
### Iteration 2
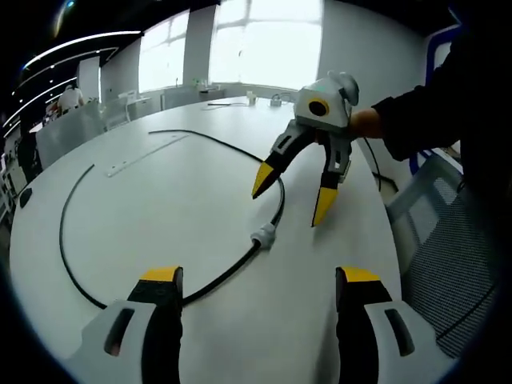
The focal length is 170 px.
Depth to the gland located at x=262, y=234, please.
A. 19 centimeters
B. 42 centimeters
A.

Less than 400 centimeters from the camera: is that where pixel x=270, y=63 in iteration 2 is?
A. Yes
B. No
A.


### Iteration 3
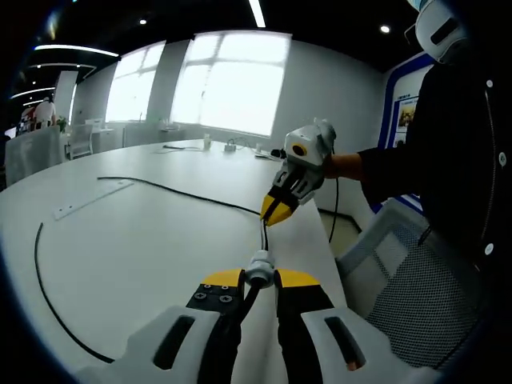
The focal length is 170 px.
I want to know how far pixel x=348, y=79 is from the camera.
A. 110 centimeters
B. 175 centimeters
B.

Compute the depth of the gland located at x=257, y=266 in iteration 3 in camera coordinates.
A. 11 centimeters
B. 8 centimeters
A.

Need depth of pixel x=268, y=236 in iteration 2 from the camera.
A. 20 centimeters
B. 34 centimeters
A.


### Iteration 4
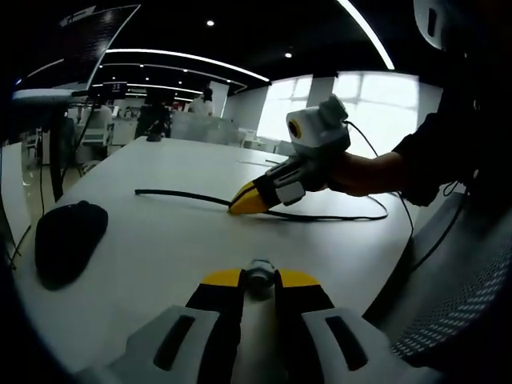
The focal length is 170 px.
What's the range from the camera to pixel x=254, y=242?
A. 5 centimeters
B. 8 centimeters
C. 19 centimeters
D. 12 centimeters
C.

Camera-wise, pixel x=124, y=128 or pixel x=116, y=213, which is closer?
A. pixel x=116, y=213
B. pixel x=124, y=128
A.

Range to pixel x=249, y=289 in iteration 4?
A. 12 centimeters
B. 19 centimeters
A.

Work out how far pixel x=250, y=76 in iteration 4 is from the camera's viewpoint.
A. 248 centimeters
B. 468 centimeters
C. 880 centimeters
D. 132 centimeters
B.

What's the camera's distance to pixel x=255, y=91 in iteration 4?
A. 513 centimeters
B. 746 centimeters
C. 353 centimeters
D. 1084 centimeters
A.

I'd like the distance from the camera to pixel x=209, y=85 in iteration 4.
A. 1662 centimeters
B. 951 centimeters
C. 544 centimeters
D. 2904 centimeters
C.

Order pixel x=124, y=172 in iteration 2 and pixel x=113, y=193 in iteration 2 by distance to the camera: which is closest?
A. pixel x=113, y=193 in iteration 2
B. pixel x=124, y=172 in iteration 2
A.

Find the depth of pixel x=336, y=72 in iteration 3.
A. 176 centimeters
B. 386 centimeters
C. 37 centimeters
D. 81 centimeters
A.

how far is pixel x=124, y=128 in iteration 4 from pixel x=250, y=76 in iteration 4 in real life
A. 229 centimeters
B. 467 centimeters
B.

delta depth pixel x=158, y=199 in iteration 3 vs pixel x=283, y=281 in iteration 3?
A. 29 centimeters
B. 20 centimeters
A.

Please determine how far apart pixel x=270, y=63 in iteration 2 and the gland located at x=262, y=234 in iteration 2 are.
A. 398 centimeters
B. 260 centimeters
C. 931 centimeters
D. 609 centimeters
B.

